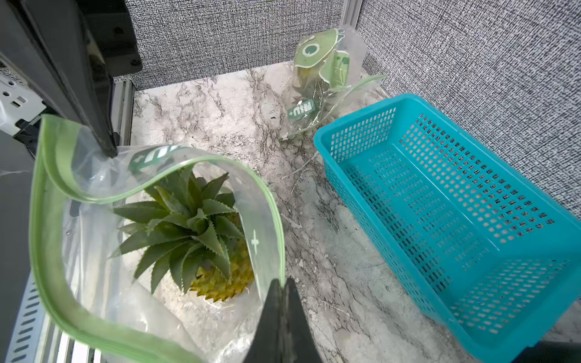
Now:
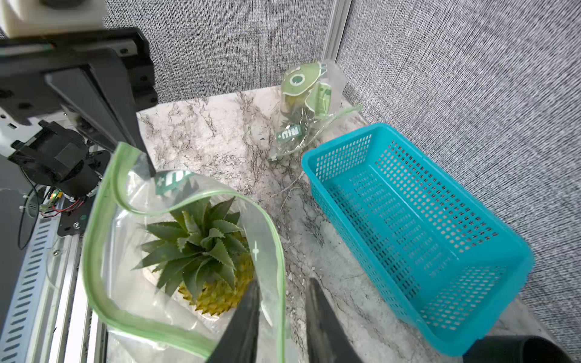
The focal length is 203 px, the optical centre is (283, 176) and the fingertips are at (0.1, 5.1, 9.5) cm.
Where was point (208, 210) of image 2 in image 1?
[198, 188]
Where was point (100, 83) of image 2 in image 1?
[34, 22]
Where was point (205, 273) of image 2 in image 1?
[197, 259]
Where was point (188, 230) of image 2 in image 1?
[171, 210]
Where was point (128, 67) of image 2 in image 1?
[87, 11]
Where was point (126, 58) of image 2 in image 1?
[83, 0]
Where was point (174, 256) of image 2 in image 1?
[156, 240]
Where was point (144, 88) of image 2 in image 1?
[119, 46]
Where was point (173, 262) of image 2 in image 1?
[155, 246]
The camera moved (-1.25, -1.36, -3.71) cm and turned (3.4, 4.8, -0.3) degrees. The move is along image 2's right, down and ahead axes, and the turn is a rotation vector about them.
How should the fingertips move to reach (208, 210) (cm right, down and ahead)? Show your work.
Match in image 1: (198, 188)
Lens distortion: small
Without the rotation = (198, 188) rotated by (-3.4, -4.8, 0.3) degrees = (177, 200)
Parallax in x = 177 - 208 = -31 px
Pixels from centre = 177 - 283 = -106 px
Depth = (focal length * move right - pixels from centre * move ahead) / parallax = (203 * (-1.25) - (-106) * (-3.71)) / (-31) = (-253.75 - 393.26) / (-31) = -647.01 / (-31) = 20.9 cm
Right of the camera ~ -7.7 cm
Down from the camera ~ 3.3 cm
From the fingertips = (right, down, depth) - fingertips = (-7.7, 3.3, 20.9) - (0.1, 5.1, 9.5) = (-7.8, -1.8, 11.4) cm
Between the fingers? no
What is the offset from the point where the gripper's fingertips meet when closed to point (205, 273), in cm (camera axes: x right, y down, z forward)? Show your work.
Match in image 1: (197, 259)
Lens distortion: small
Without the rotation = (197, 259) rotated by (-3.4, -4.8, 0.3) degrees = (173, 277)
Parallax in x = 173 - 205 = -32 px
Pixels from centre = 173 - 283 = -110 px
Depth = (focal length * move right - pixels from centre * move ahead) / parallax = (203 * (-1.25) - (-110) * (-3.71)) / (-32) = (-253.75 - 408.1) / (-32) = -661.85 / (-32) = 20.7 cm
Right of the camera ~ -8.0 cm
Down from the camera ~ 9.2 cm
From the fingertips = (right, down, depth) - fingertips = (-8.0, 9.2, 20.7) - (0.1, 5.1, 9.5) = (-8.1, 4.1, 11.2) cm
Between the fingers? no
